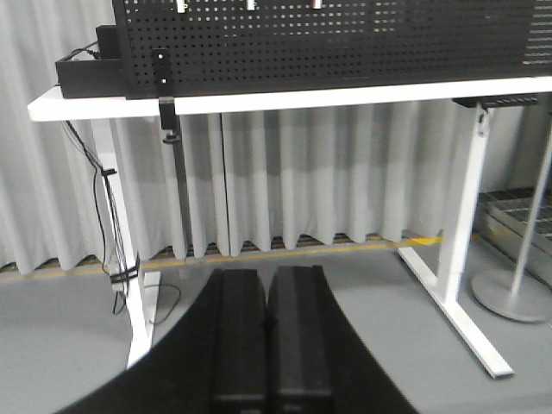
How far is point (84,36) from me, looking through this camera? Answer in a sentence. The camera is 1.49 metres from point (84,36).
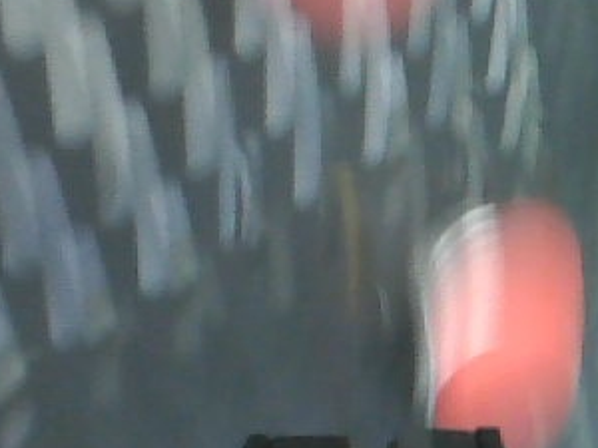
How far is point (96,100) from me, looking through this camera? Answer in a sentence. The camera is 0.17 metres from point (96,100).
